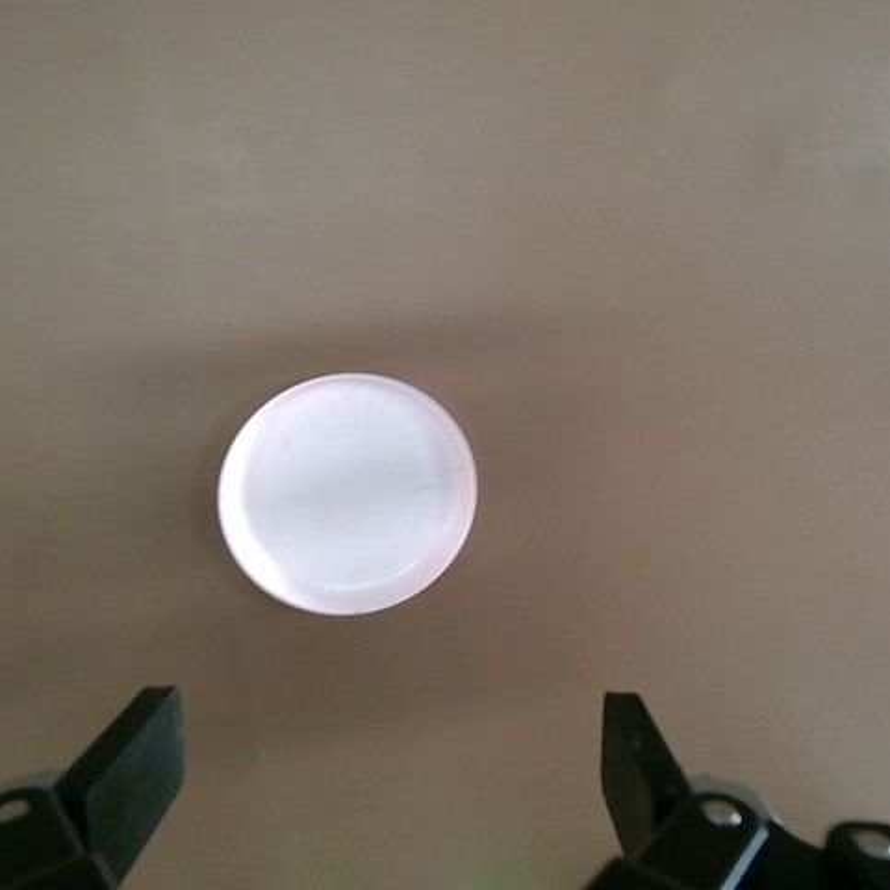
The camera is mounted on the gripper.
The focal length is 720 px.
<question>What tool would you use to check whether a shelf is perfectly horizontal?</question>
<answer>a spirit level</answer>
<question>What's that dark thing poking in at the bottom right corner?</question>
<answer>a black gripper finger</answer>
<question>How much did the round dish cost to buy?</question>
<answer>can't tell from the photo</answer>
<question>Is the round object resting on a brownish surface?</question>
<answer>Yes, the surface beneath it is brownish.</answer>
<question>I'm wondering whether the object located at 347,492 is less wide than 250 mm.</question>
<answer>Yes</answer>
